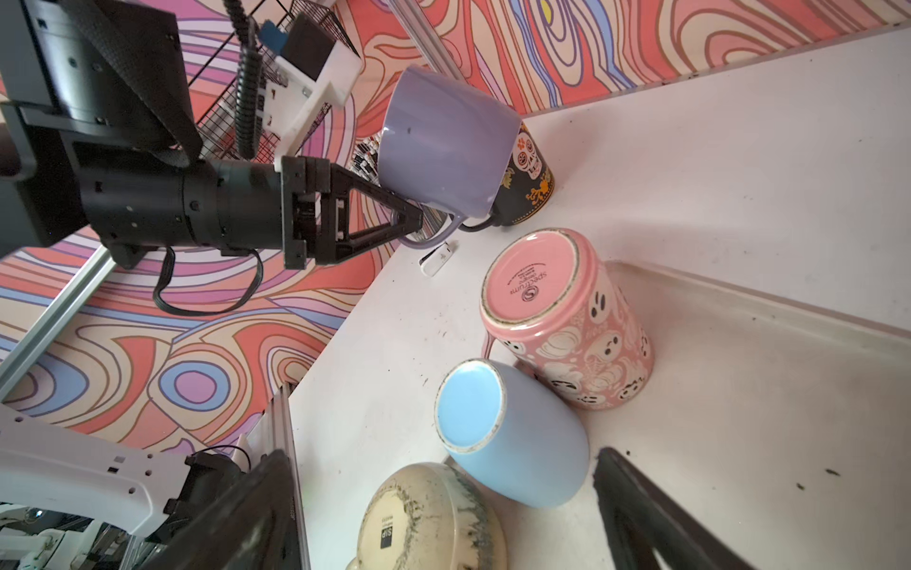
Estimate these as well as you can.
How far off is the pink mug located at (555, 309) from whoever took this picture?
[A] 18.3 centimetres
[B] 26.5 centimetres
A

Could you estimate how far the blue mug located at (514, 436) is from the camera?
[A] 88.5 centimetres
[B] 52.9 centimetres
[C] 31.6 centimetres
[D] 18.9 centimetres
D

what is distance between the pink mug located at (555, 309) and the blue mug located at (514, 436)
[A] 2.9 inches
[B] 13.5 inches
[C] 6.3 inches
A

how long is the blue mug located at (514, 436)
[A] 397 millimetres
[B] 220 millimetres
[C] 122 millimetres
C

